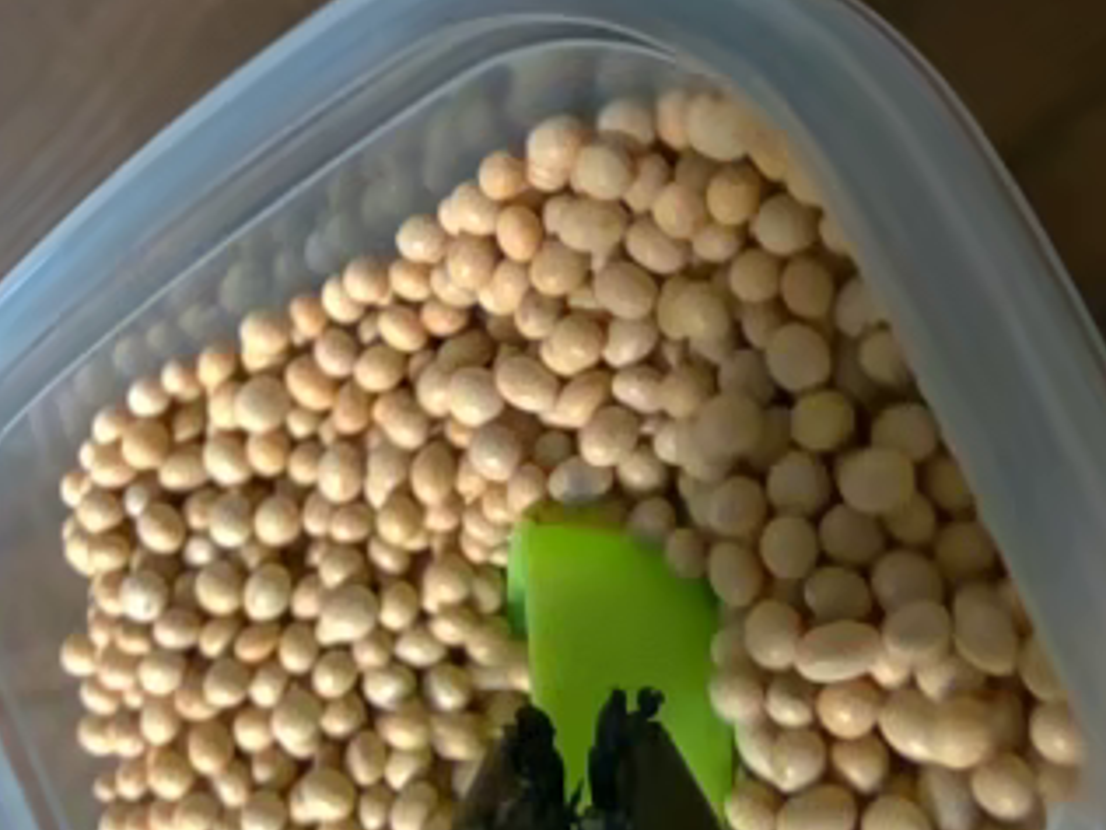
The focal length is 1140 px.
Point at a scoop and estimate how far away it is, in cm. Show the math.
Location: (614, 621)
Edges: (534, 669), (707, 649)
Size in pixels = sqrt((707 - 534)^2 + (669 - 649)^2) = 174 px
True size ≈ 1.9 cm
Depth = focal length * true size / size in pixels = 1140 * 1.9 / 174 = 12.4 cm
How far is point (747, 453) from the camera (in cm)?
11.7
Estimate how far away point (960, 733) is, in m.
0.108
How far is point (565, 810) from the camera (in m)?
0.085
